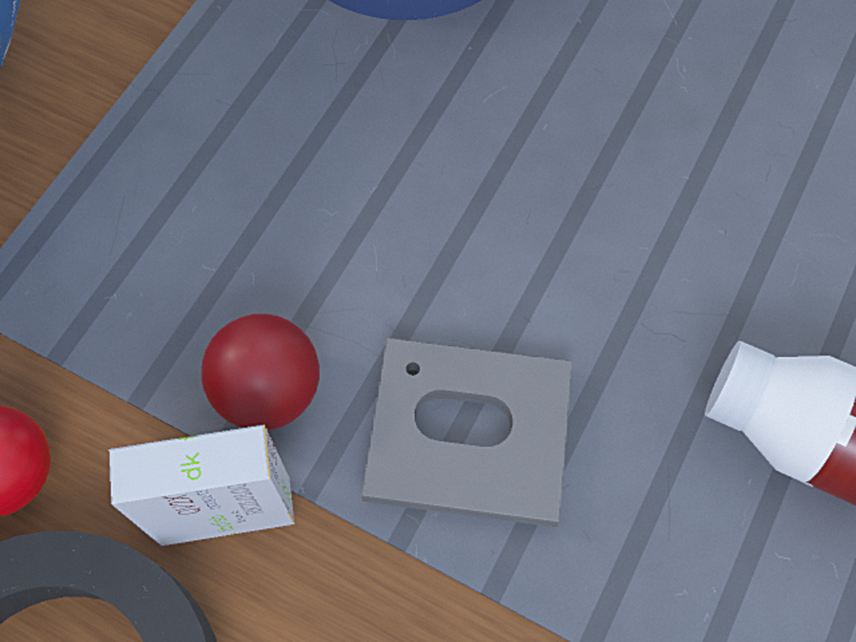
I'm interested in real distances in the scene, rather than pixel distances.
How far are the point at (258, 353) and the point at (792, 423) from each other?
~0.18 m
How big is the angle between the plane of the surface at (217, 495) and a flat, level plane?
~90°
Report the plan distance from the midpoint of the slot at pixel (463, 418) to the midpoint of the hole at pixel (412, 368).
~0.03 m
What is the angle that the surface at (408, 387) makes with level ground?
~0°
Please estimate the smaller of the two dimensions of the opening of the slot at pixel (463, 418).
~0.02 m
